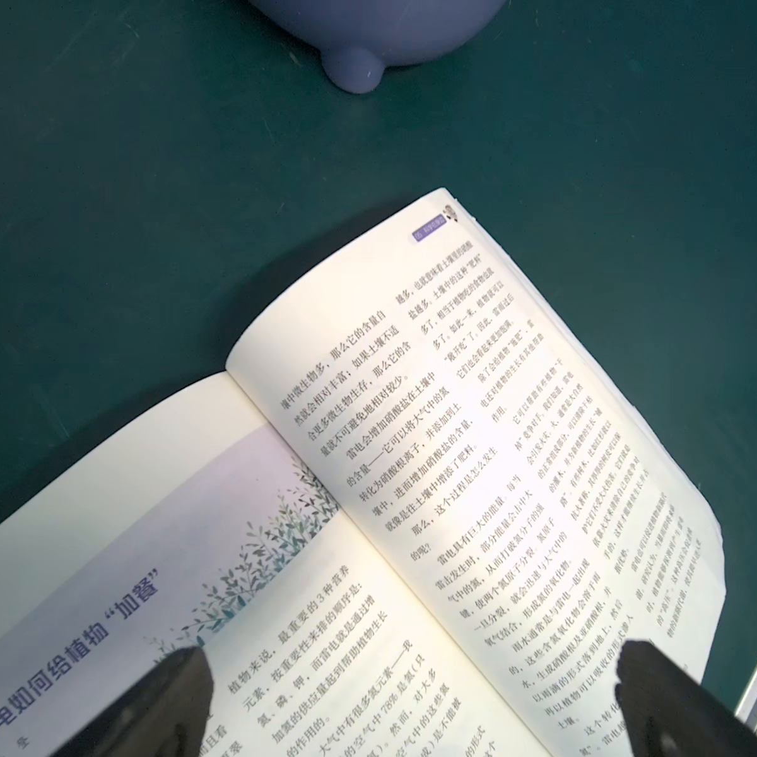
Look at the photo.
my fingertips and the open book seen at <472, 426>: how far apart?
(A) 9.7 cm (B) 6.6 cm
A
